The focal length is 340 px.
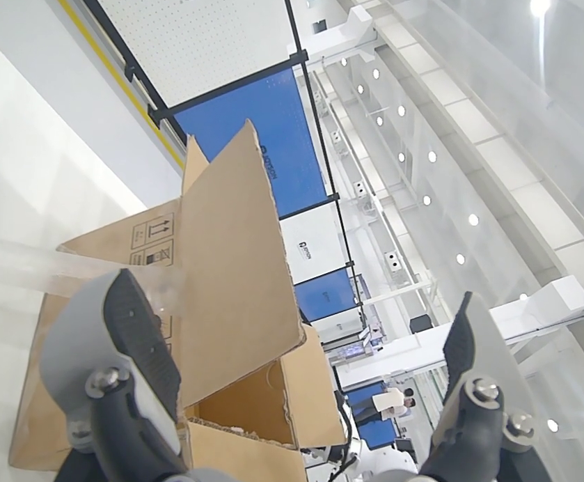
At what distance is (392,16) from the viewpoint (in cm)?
678.7

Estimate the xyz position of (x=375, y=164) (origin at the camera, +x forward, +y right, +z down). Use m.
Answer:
(7.626, 1.877, -1.697)

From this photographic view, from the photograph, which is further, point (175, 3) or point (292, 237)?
point (292, 237)

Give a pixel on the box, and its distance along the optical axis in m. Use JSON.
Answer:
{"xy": [238, 274], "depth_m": 0.231}

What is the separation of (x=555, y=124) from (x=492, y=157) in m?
0.89

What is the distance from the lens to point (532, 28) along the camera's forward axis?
4414 millimetres

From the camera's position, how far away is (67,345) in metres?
0.08

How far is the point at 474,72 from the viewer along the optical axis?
5590mm

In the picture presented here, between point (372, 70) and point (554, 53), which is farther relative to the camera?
point (372, 70)

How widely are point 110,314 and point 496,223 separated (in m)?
6.08

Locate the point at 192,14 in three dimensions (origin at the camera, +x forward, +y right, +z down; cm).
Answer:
(208.3, -59.2, -133.6)

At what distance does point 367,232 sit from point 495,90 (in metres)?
3.26

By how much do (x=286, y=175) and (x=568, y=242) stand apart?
13.027ft

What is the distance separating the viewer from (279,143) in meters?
2.90

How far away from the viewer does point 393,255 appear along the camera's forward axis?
6993 millimetres

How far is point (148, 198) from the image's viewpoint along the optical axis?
6.590 feet

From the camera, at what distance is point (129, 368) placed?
80 millimetres
